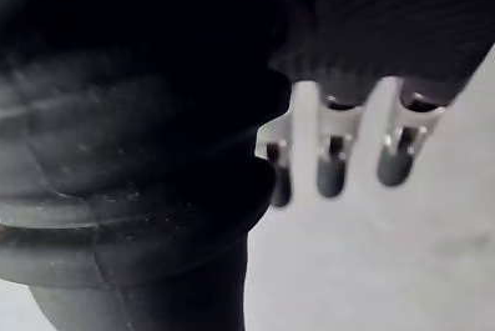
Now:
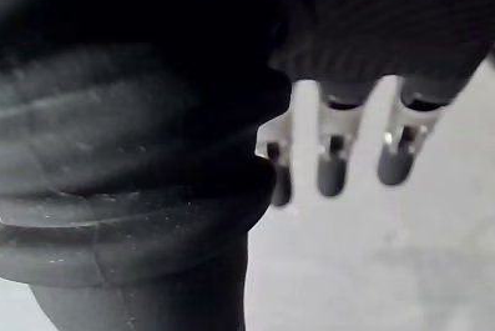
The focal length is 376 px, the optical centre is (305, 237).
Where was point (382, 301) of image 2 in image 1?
[480, 301]
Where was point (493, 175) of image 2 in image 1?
out of view
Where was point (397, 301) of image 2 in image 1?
out of view
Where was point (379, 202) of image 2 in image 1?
[469, 204]
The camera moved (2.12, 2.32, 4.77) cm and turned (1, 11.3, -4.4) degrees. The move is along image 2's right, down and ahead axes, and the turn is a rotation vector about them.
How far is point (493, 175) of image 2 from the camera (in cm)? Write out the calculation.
Match in image 1: out of view, so can't triangulate
Depth ≈ 59.0 cm
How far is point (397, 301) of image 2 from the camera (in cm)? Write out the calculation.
Match in image 1: out of view, so can't triangulate
Depth ≈ 42.0 cm
